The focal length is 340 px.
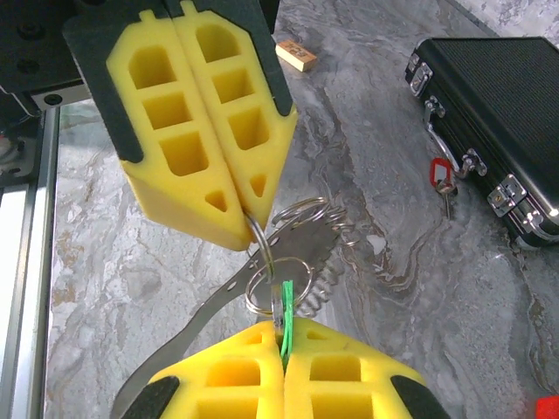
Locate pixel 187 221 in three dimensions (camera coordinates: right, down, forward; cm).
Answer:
(-2.6, 0.3, 9.5)

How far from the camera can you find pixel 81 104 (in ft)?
1.361

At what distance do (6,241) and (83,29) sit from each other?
0.303 m

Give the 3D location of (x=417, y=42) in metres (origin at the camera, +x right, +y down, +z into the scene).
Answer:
(0.233, -0.287, 0.578)

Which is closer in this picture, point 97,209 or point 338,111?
point 97,209

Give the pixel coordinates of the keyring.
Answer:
(310, 273)

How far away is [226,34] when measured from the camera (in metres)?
0.096

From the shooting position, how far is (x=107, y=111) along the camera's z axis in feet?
0.274

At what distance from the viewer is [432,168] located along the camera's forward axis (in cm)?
39.9

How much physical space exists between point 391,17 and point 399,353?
1.964 ft

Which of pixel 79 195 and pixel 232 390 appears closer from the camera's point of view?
pixel 232 390

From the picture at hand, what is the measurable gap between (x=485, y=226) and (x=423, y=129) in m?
0.152

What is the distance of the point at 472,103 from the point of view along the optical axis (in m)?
0.376

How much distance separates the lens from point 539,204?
1.002ft

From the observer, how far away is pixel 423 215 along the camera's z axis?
361 millimetres

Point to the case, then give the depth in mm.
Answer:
[503, 92], 390 mm

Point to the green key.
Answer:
(287,316)

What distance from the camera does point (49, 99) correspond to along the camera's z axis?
4.89 inches

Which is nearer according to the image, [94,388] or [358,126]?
[94,388]

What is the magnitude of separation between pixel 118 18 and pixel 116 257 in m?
0.256
